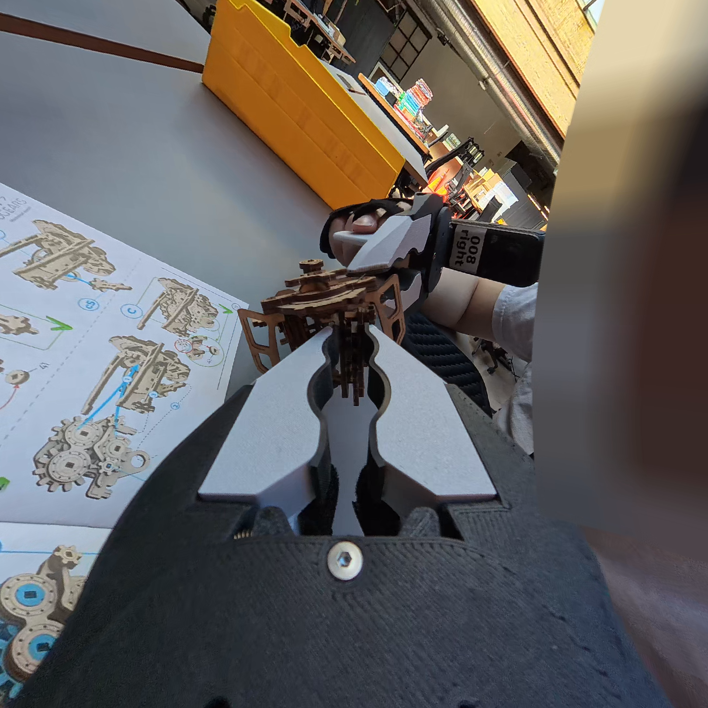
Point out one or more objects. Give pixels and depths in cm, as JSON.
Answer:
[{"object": "wooden model", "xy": [326, 306], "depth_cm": 12.6}, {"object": "table", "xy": [134, 153], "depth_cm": 23.6}, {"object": "instruction sheet", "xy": [96, 345], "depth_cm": 14.4}]

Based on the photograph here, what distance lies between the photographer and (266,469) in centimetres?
6.9

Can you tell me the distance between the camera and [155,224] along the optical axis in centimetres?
21.1

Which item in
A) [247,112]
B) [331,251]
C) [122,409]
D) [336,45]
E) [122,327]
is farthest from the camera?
[336,45]

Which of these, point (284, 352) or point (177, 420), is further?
point (284, 352)

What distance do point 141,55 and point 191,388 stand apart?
41.5 cm

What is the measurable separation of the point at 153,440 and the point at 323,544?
12.2 centimetres

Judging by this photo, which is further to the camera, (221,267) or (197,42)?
(197,42)

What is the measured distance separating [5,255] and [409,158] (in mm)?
1871

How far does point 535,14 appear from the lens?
4.756m

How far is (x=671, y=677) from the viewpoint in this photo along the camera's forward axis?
20.8cm

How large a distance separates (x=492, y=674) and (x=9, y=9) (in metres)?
0.464

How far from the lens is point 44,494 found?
0.106m

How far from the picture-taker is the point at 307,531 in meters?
0.163

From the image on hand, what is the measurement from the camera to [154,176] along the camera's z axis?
9.36 inches

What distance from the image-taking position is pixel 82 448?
0.120 m

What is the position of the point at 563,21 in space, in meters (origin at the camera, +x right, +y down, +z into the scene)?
(3.323, -5.285, 4.717)

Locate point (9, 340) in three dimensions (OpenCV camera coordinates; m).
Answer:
(-0.144, -0.005, 0.124)
